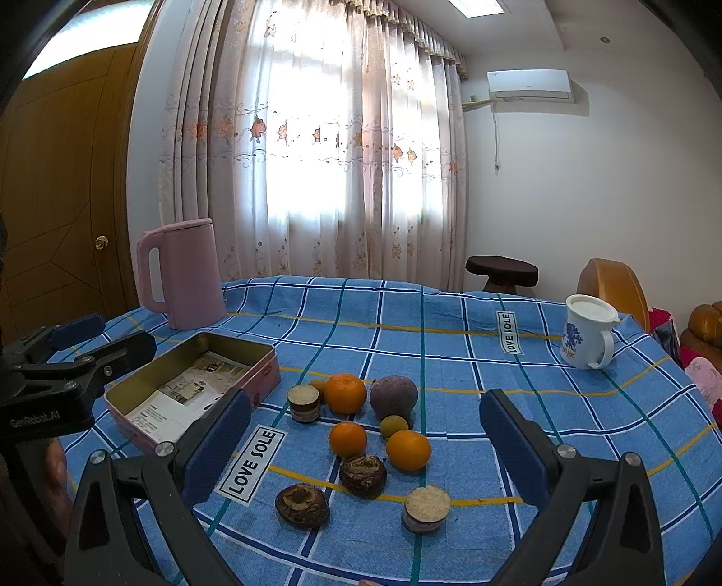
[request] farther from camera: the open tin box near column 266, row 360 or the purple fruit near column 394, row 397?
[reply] the open tin box
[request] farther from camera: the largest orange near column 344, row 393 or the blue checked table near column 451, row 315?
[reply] the blue checked table
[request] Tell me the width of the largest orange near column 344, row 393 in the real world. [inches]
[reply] Approximately 1.8 inches.
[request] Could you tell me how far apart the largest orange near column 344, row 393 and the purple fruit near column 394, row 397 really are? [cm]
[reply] Best guess: 5.3 centimeters.
